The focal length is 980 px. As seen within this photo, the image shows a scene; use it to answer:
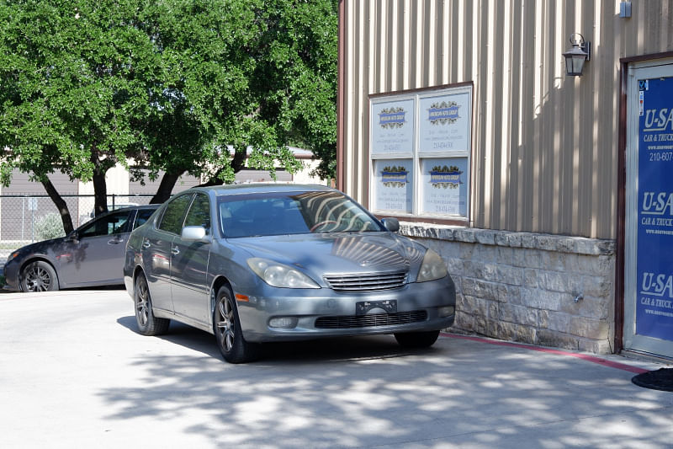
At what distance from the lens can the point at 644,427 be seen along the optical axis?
615 cm

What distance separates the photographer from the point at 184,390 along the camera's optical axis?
306 inches

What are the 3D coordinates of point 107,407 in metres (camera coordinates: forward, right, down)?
(7.17, -1.68, 1.34)

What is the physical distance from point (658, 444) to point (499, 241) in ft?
15.9

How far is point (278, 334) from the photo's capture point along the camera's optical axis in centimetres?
841

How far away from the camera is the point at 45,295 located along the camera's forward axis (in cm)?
1781

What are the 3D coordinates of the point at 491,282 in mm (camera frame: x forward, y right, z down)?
(10711, 1696, 634)

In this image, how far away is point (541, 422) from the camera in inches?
250

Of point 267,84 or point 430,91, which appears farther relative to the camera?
point 267,84

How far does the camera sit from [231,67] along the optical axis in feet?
71.1

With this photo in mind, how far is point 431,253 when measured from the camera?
9.23 m

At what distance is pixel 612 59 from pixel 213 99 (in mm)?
13253

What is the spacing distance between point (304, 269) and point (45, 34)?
13.0 metres

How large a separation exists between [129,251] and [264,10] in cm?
1201

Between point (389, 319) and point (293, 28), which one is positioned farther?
point (293, 28)

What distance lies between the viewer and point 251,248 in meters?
8.98

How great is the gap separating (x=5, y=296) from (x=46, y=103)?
4.15m

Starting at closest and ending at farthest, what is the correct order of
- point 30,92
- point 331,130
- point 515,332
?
1. point 515,332
2. point 30,92
3. point 331,130

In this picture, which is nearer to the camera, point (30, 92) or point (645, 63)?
point (645, 63)

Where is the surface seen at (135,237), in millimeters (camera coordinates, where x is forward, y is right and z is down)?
(11742, -2414, 151)

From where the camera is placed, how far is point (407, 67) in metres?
12.5

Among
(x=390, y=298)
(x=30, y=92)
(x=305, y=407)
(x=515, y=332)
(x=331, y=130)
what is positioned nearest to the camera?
(x=305, y=407)

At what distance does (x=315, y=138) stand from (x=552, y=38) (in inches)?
539
